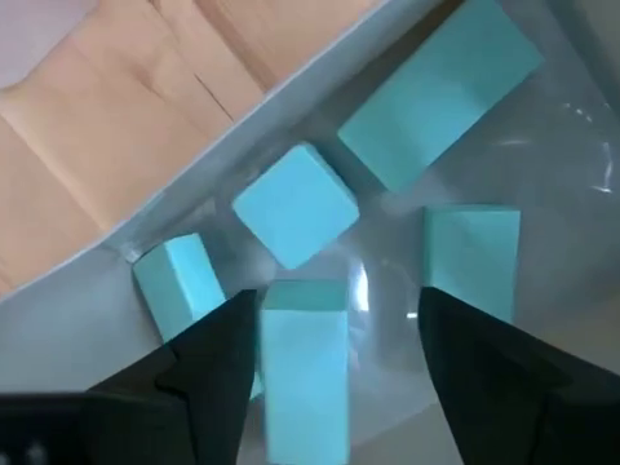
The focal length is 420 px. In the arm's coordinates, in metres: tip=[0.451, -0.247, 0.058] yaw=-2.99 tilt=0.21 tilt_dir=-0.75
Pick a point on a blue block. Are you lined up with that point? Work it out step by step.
Blue block: pixel (478, 57)
Where the gripper would land: (349, 254)
Gap right in the picture ~ 0.038 m
Gap up in the picture ~ 0.068 m
Picture right, in the arm's axes = (cos(yaw), sin(yaw)) = (cos(-2.99), sin(-2.99)) = (-0.989, -0.151)
Picture up, in the arm's axes = (-sin(yaw), cos(yaw)) = (0.151, -0.989)
Move = gap right * picture right + gap up * picture up = 0.038 * (-0.989, -0.151) + 0.068 * (0.151, -0.989) = (-0.027, -0.073) m
Target = tip + move = (0.451, -0.247) + (-0.027, -0.073) = (0.424, -0.320) m
Distance to move = sqrt((-0.027)**2 + (-0.073)**2) = 0.078 m
Lined up (within 0.02 m)? 0.078 >= 0.02, so no
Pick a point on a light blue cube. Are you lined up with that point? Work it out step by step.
Light blue cube: pixel (297, 208)
Where the gripper would land: (349, 254)
Gap right in the picture ~ -0.017 m
Gap up in the picture ~ 0.022 m
Picture right, in the arm's axes = (cos(yaw), sin(yaw)) = (cos(-2.99), sin(-2.99)) = (-0.989, -0.151)
Picture up, in the arm's axes = (-sin(yaw), cos(yaw)) = (0.151, -0.989)
Move = gap right * picture right + gap up * picture up = -0.017 * (-0.989, -0.151) + 0.022 * (0.151, -0.989) = (0.020, -0.019) m
Target = tip + move = (0.451, -0.247) + (0.020, -0.019) = (0.471, -0.266) m
Distance to move = sqrt(0.020**2 + (-0.019)**2) = 0.028 m
Lined up (within 0.02 m)? 0.028 >= 0.02, so no
